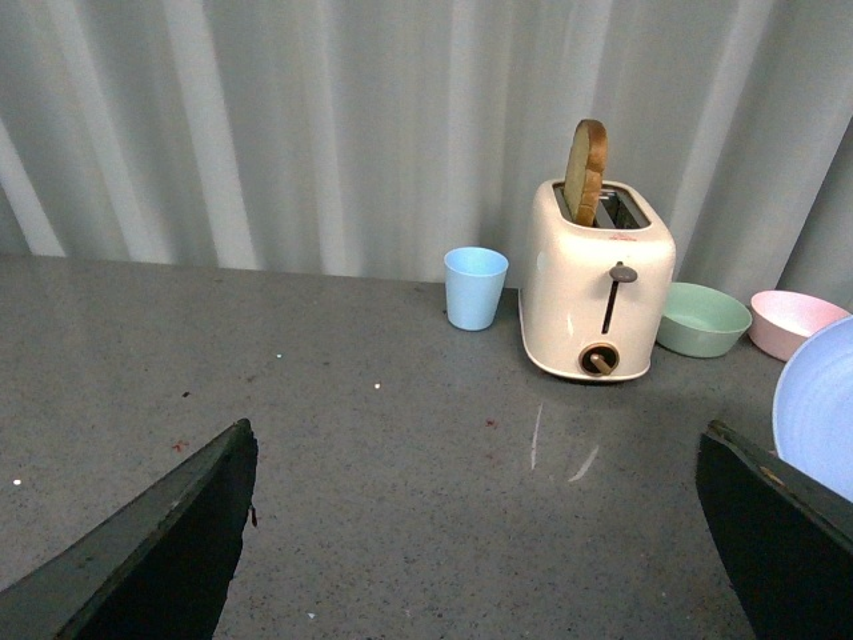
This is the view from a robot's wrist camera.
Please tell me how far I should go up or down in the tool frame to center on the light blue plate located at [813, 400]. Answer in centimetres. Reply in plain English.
For the arm to point straight at the light blue plate located at [813, 400], its up/down shift in the gripper frame is 14.4 centimeters down.
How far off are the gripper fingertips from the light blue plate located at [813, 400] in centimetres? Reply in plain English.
The distance from the fingertips to the light blue plate is 34.5 centimeters.
